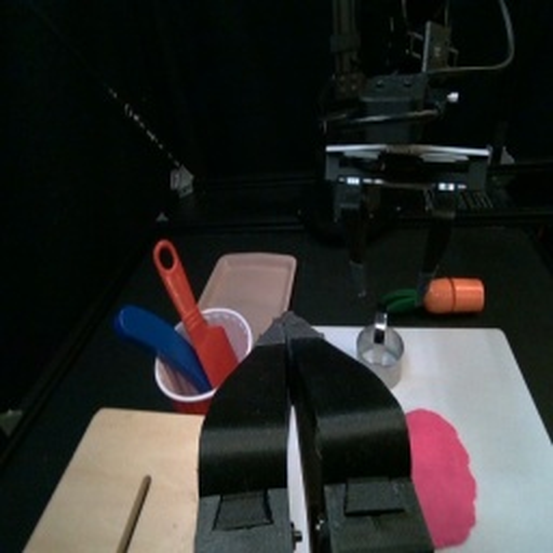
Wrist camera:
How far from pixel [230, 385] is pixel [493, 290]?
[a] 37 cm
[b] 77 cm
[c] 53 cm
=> [c] 53 cm
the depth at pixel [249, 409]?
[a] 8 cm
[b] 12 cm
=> [a] 8 cm
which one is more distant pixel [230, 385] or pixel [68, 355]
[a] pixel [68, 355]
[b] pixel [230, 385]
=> [a] pixel [68, 355]
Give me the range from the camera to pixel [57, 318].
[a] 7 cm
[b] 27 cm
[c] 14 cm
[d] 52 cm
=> [d] 52 cm
